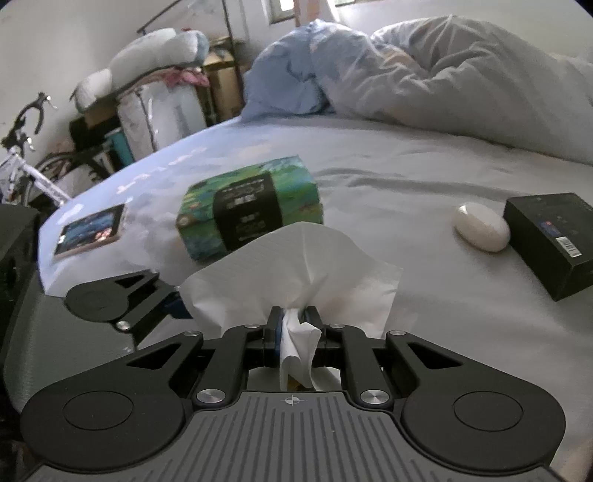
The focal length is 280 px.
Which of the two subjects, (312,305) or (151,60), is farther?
(151,60)

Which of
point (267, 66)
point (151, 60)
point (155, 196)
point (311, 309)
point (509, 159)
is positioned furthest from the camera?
point (151, 60)

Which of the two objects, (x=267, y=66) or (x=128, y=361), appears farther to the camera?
(x=267, y=66)

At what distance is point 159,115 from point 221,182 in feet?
3.461

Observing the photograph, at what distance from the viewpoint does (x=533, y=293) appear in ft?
0.491

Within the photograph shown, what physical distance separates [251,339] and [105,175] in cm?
156.6

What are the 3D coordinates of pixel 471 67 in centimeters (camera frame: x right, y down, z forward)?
(32.9, -34.4, 36.0)

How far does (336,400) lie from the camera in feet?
0.176

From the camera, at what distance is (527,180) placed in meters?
0.272

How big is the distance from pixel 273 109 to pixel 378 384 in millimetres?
897

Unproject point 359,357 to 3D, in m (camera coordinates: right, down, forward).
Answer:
(0.018, 0.031, 0.073)

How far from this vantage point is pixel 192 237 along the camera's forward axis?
9.25 inches

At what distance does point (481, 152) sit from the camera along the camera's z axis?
0.362 m

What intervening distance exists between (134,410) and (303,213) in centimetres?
21.1

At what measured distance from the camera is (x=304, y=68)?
2.316 ft

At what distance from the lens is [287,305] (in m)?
0.139

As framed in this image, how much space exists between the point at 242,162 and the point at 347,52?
0.416 m

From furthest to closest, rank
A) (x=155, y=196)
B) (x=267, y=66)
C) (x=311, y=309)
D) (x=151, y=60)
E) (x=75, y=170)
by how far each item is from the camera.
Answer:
(x=75, y=170), (x=151, y=60), (x=267, y=66), (x=155, y=196), (x=311, y=309)

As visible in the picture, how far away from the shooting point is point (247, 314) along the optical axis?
0.141m

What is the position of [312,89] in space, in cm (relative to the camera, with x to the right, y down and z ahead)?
(4.6, -46.7, 71.1)

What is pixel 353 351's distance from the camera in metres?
0.077

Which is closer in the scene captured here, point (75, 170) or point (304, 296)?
point (304, 296)

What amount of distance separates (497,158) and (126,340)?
0.497 m
